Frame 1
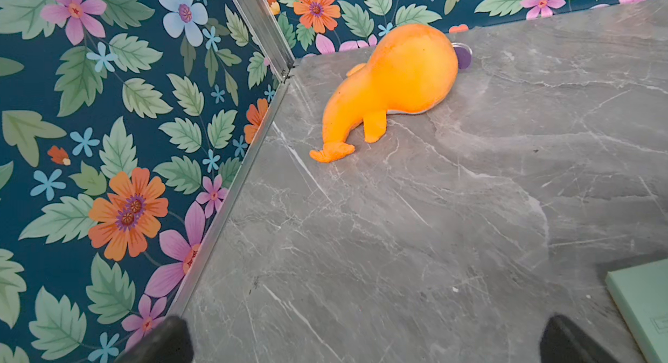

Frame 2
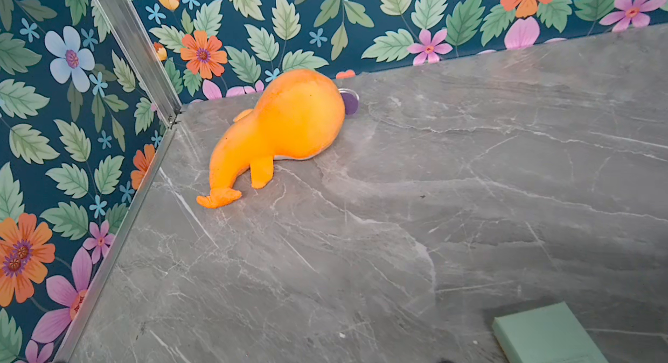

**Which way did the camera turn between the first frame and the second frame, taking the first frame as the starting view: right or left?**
Right.

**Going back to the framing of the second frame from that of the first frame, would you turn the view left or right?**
Right.

